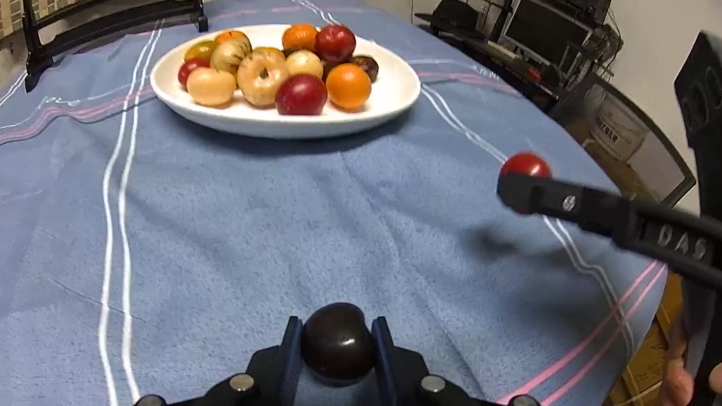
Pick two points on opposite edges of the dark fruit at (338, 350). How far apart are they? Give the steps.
Physical span ≈ 3.2 cm
Opposite edges: (321, 307), (352, 383)
Span in the image = √((352 − 321)² + (383 − 307)²) = 82 px
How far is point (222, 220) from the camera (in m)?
0.17
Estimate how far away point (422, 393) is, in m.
0.07
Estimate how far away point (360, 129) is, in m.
0.21
